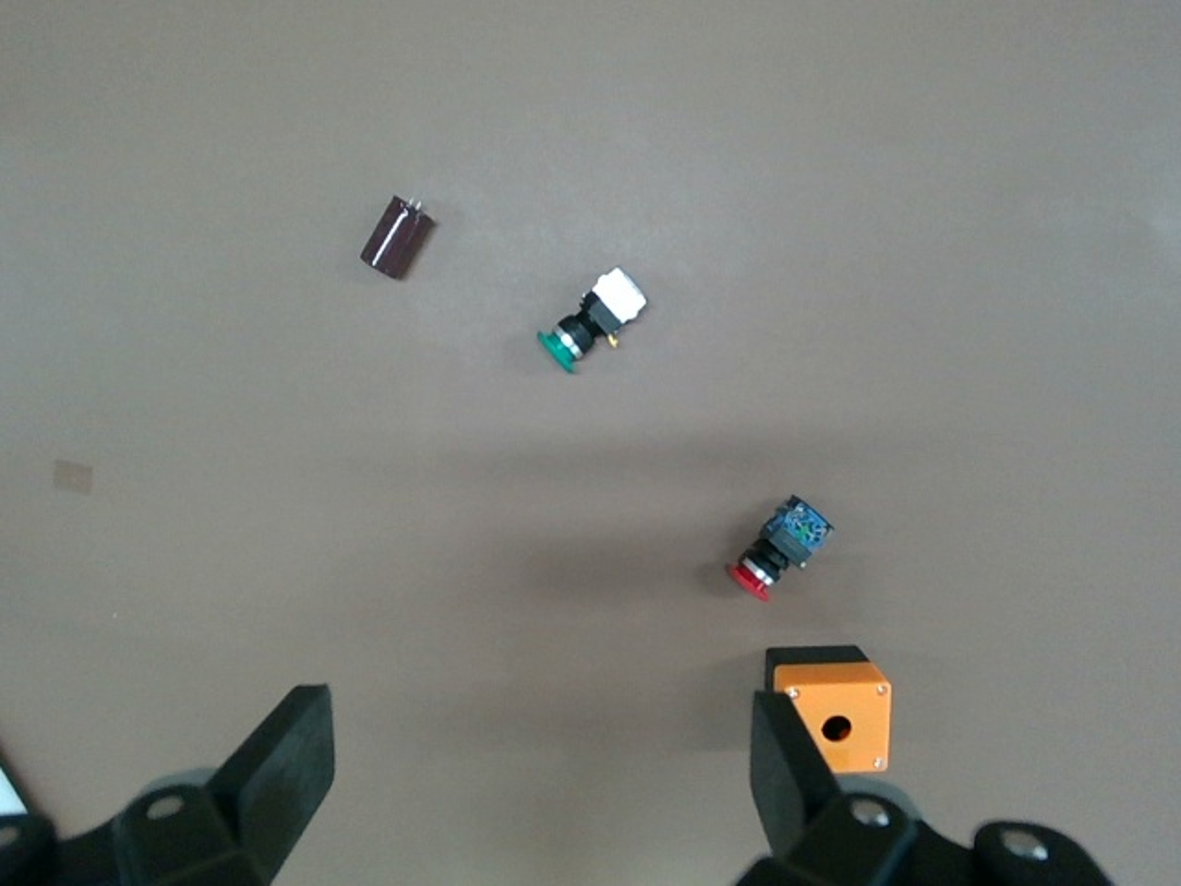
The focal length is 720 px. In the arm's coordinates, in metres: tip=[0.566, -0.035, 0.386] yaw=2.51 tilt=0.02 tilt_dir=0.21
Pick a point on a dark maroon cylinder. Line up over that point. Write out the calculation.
Dark maroon cylinder: at (399, 235)
Going straight down, the gripper lands at: (582, 458)
Gap right in the picture ≈ -0.125 m
Gap up in the picture ≈ 0.163 m
Picture right, in the arm's axes = (cos(yaw), sin(yaw)) = (cos(2.51), sin(2.51)) = (-0.807, 0.590)
Picture up, in the arm's axes = (-sin(yaw), cos(yaw)) = (-0.590, -0.807)
Move = gap right × picture right + gap up × picture up = -0.125 × (-0.807, 0.590) + 0.163 × (-0.590, -0.807) = (0.005, -0.205) m
New position = tip + move = (0.566, -0.035) + (0.005, -0.205) = (0.571, -0.240) m
Length of the move = √(0.005² + (-0.205)²) = 0.205 m
Already lined up (within 0.02 m)? 0.205 ≥ 0.02, so no
